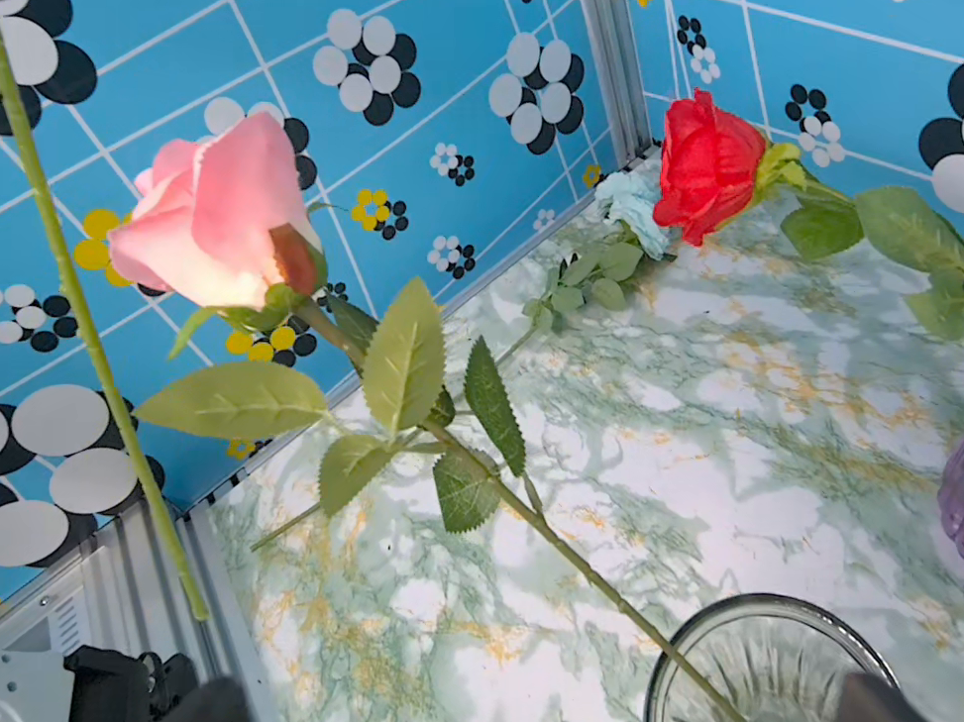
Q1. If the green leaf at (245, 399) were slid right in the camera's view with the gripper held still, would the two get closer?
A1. yes

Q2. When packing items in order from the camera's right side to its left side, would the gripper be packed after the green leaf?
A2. no

